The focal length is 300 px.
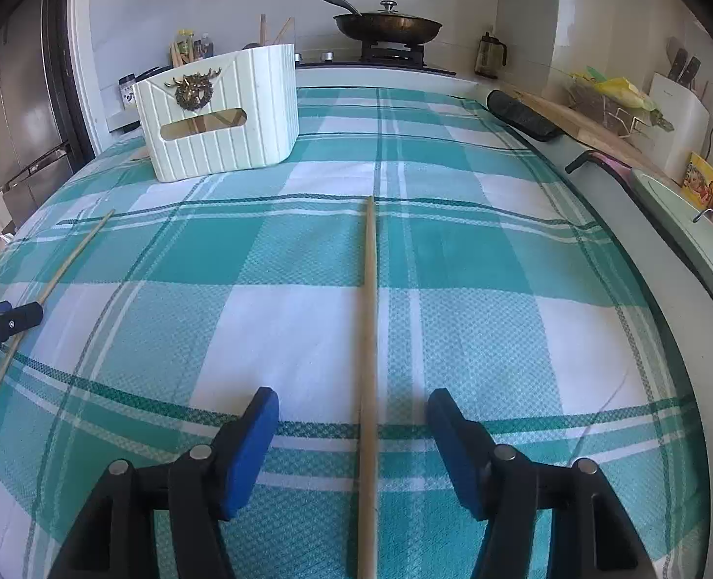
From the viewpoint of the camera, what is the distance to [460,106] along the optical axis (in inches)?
19.98

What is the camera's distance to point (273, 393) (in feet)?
0.350

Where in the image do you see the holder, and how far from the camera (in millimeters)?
(220, 117), 228 millimeters

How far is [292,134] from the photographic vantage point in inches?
11.69

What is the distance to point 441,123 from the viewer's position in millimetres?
402

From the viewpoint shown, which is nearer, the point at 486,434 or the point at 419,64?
the point at 486,434

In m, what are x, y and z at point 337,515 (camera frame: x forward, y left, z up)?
(0.087, 0.007, -0.082)

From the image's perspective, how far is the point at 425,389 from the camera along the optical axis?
12.3cm

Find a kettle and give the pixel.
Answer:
(491, 53)

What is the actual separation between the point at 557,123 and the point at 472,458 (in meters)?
0.397

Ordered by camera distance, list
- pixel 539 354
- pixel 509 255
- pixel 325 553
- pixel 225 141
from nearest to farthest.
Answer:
1. pixel 325 553
2. pixel 539 354
3. pixel 509 255
4. pixel 225 141

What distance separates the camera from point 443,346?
0.139 metres

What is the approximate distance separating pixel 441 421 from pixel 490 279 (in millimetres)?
105

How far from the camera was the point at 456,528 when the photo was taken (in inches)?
3.20

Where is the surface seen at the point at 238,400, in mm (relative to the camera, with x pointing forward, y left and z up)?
(117, 52, -48)

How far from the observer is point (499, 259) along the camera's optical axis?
0.599 feet

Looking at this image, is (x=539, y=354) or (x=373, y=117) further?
(x=373, y=117)

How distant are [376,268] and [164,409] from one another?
136mm

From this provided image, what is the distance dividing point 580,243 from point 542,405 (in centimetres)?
16.5

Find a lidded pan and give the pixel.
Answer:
(388, 24)
